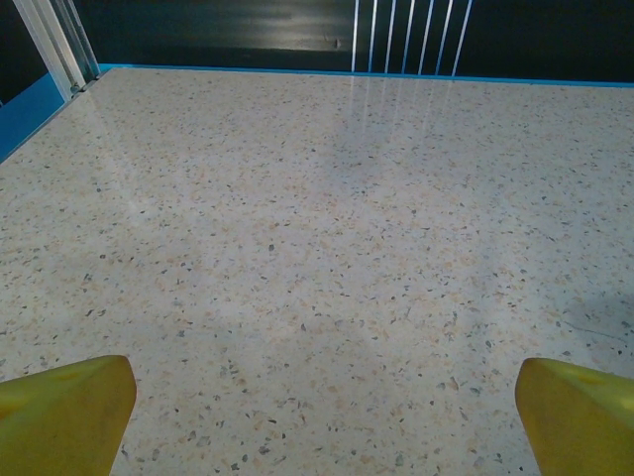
Of the point at column 236, row 224 and the point at column 424, row 154, which lies nearer to the camera? Format: JSON
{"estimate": "point at column 236, row 224"}
What's the distance from my viewpoint to the point at column 614, row 188 in centimeters? Format: JSON
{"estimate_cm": 26.7}
What's the camera's distance to the point at column 86, row 225 in centimeters? Format: JSON
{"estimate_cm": 24.5}
